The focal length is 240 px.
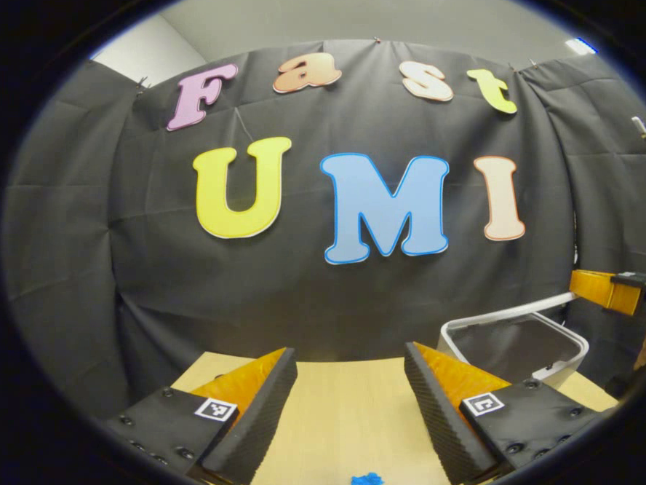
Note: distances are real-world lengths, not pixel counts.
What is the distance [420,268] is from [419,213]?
19.7cm

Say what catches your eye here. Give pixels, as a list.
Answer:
- wooden table (346,407)
- white lid (521,308)
- white desktop bin (564,351)

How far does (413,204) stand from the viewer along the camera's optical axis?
0.657 m

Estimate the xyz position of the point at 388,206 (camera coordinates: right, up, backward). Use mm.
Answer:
(193, 121, -661)

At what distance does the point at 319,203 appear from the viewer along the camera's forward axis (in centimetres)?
70.2

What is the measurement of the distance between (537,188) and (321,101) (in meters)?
0.881

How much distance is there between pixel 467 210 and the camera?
26.07 inches

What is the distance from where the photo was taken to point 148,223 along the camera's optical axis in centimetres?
72.7

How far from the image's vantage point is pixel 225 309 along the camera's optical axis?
2.380 ft

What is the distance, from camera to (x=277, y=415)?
8.7 cm

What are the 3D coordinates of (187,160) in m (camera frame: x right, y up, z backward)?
(-0.510, 0.339, -0.711)

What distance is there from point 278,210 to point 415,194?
16.62 inches

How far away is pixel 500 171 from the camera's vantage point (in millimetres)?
624

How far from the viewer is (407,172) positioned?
656 mm
